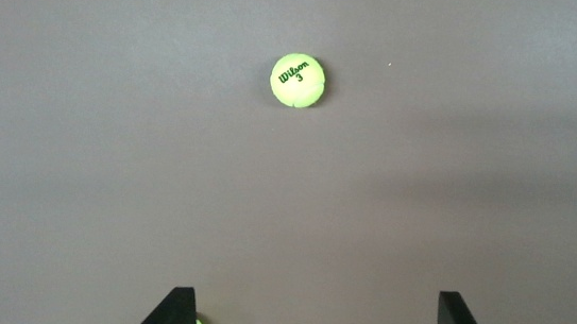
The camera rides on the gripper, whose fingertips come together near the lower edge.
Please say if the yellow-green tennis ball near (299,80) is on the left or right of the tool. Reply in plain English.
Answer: left
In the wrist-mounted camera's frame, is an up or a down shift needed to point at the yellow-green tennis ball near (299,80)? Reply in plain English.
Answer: The gripper should go up.
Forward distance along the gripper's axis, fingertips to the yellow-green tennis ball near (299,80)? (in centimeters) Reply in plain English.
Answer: 34.7 cm.
